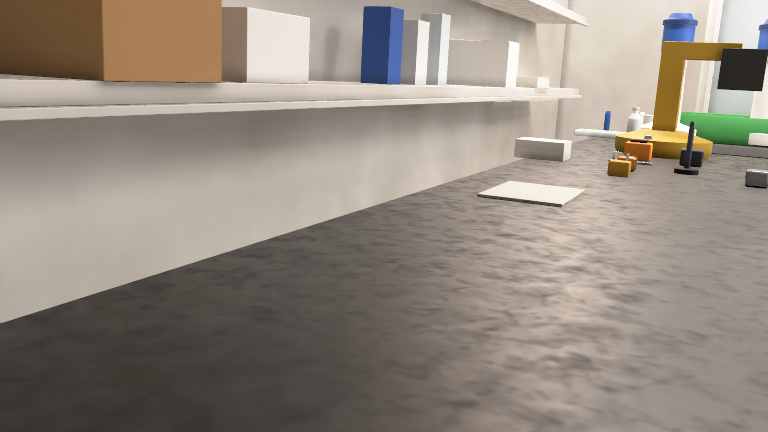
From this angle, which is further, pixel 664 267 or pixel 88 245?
pixel 88 245

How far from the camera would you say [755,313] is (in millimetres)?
793

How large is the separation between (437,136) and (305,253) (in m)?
2.11

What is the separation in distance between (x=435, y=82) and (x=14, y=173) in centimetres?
148.7

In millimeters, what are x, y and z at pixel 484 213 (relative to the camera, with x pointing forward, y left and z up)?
(1301, -187, 5)

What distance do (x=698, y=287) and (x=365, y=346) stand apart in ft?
1.59

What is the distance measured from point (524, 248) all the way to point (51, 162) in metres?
0.88

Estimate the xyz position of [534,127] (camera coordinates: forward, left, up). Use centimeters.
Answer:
(446.3, -96.0, 56.5)

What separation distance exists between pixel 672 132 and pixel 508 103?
4.681ft

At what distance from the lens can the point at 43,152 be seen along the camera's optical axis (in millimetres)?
1282

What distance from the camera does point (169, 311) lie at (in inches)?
27.75

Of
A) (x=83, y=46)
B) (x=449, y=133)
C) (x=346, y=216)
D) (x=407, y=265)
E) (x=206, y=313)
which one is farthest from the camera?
(x=449, y=133)

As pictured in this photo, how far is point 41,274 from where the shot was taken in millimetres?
1313

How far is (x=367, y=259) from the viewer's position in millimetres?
939

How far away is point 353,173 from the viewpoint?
236.5 centimetres

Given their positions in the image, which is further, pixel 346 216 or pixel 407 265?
pixel 346 216

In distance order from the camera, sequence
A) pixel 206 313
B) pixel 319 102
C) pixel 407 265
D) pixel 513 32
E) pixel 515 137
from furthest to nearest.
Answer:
pixel 515 137 > pixel 513 32 > pixel 319 102 > pixel 407 265 > pixel 206 313

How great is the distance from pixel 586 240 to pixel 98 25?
0.80 meters

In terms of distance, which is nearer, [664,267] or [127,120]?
[664,267]

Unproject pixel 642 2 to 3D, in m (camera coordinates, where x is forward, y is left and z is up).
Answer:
(4.629, -1.711, 1.413)

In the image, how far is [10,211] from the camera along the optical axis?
1.24m

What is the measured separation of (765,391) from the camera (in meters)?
0.59

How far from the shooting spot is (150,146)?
151.8cm
